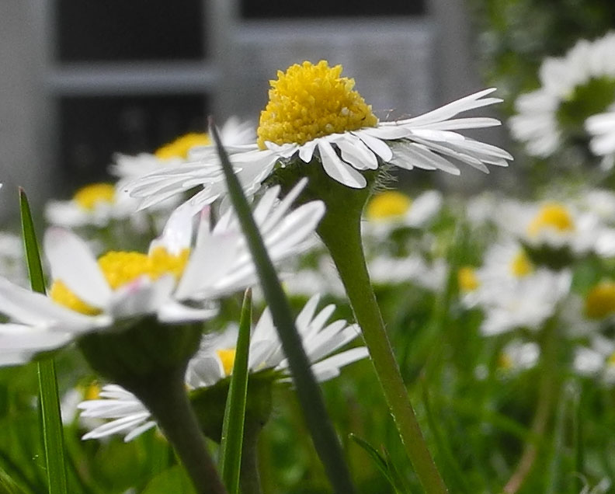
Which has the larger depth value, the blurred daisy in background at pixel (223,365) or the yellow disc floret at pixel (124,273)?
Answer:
blurred daisy in background
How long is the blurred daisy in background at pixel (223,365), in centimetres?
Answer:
1.9
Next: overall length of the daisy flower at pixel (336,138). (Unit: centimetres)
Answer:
2.6
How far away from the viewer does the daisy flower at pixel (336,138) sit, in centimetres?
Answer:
10.2
